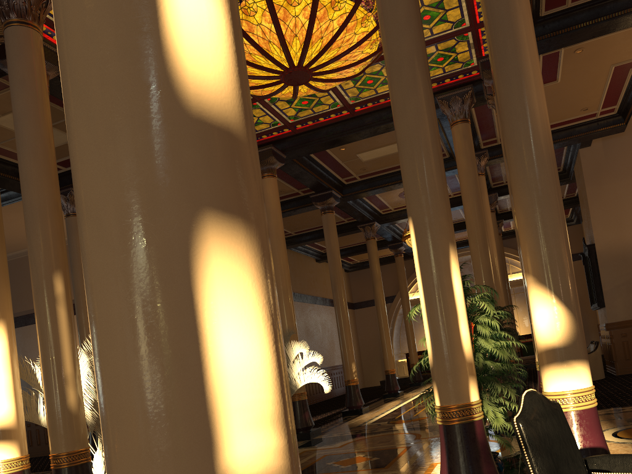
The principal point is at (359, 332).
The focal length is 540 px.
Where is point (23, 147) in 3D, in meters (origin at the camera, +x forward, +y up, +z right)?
(5.46, 1.88, -3.43)

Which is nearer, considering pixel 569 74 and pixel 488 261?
pixel 488 261

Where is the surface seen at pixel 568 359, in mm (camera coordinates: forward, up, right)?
(3868, -194, 1520)

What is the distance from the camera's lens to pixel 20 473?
562cm

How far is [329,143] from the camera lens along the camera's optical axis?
436 inches

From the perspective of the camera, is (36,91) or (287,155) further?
(287,155)

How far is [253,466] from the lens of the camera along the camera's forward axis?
904 mm

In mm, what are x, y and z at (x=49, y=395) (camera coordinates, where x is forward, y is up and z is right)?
(5323, -622, -3053)

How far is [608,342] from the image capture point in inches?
554

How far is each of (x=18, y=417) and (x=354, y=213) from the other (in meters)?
12.3

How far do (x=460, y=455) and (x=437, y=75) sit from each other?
7801 mm

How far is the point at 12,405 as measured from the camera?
18.6 feet

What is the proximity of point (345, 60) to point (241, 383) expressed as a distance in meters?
7.98

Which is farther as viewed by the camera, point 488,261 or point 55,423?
point 488,261

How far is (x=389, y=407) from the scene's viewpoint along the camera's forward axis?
14.4 meters

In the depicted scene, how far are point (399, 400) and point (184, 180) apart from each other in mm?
15657

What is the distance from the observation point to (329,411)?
638 inches

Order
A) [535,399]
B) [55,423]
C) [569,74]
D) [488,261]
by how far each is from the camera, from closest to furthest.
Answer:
[535,399] → [55,423] → [488,261] → [569,74]

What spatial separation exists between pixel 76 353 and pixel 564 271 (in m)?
4.72

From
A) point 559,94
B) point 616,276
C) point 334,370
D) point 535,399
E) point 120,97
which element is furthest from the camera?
point 334,370

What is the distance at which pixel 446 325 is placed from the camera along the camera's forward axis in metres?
4.14

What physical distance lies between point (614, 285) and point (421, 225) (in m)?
11.1

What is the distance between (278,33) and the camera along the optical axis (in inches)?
273
